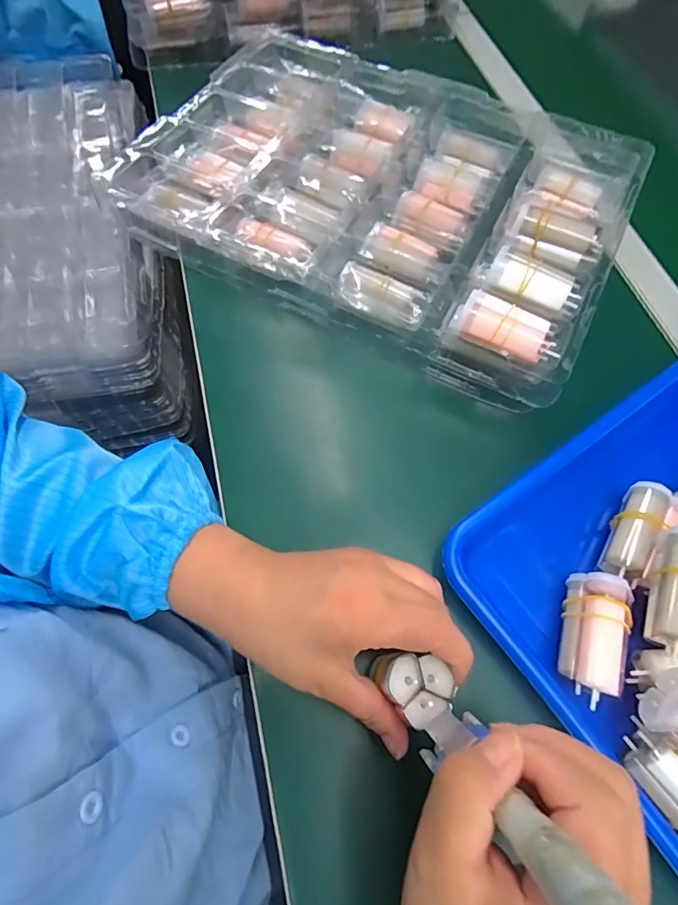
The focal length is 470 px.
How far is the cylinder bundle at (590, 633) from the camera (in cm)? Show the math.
Endpoints: (604, 572), (591, 710)
Actual size ≈ 8.1 cm
Size in pixels = √((604 - 591)² + (710 - 572)²) = 139 px
Distance = focal length · actual size / size in pixels = 470 · 8.1 / 139 = 27.4 cm
